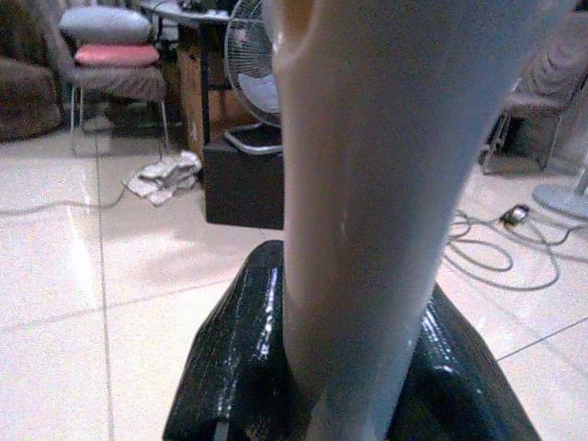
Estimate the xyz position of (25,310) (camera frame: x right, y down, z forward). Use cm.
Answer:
(-66.9, 22.1, 90.9)

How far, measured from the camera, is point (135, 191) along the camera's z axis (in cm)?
140.9

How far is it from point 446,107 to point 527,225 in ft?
5.45

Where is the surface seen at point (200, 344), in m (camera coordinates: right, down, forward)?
(-0.016, 0.020, 0.061)

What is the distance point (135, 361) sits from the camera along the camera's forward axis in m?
0.83

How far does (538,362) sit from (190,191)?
4.070 ft

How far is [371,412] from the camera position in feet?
0.18

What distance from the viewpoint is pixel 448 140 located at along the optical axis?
5.0 cm

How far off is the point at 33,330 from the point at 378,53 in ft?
3.52

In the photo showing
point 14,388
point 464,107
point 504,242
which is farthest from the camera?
point 504,242

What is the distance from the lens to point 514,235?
1384mm

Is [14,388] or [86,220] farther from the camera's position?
[86,220]

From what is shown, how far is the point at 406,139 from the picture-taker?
50 millimetres

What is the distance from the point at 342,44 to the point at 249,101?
1.13m

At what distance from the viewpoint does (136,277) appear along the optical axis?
3.420 ft

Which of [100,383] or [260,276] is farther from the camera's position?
[100,383]

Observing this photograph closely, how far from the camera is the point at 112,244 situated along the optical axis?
3.768 ft
